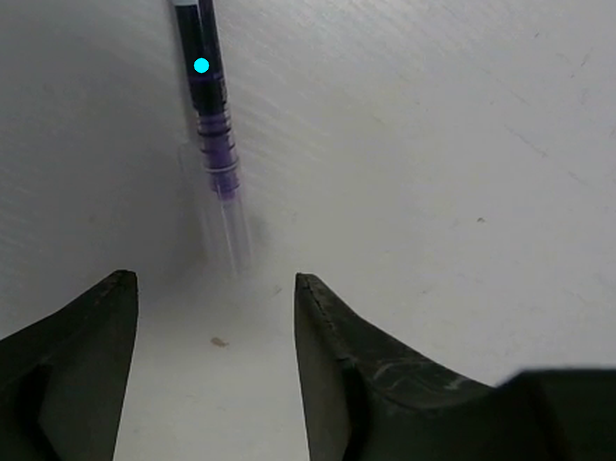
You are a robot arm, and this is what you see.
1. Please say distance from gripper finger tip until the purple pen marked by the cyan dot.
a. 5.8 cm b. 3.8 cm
a
